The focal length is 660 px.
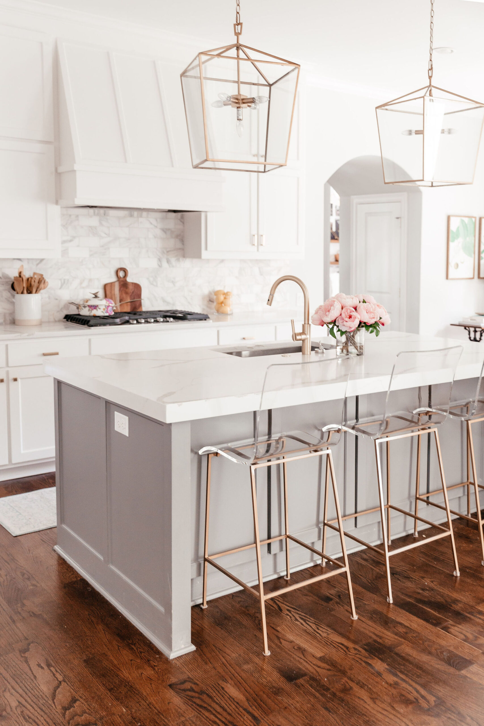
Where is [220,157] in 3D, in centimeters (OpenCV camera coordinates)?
(-8, -79, 253)

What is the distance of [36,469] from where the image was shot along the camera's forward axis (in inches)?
177

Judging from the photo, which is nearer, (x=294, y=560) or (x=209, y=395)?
(x=209, y=395)

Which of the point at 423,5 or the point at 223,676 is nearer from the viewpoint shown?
the point at 223,676

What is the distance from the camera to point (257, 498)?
2.86 m

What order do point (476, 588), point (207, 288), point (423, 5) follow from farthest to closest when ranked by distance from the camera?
point (207, 288), point (423, 5), point (476, 588)

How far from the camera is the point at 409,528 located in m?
3.50

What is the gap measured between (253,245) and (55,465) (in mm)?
2596

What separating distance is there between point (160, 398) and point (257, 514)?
1.99ft

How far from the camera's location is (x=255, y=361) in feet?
10.1

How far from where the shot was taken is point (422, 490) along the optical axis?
139 inches

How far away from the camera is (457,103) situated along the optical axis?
2910 mm

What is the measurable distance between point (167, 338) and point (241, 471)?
222cm

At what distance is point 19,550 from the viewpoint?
3.29 metres

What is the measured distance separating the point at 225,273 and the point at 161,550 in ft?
12.3

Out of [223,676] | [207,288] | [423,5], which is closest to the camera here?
[223,676]

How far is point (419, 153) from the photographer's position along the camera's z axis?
300 centimetres

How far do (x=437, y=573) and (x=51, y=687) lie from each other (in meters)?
1.77

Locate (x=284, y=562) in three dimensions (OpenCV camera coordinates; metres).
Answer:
(0.19, 0.92, 3.02)

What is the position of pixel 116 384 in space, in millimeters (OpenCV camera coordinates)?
(-488, 84, 2543)

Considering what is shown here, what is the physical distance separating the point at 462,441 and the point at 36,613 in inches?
94.0

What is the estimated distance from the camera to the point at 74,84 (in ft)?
14.6

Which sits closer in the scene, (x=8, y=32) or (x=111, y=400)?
(x=111, y=400)
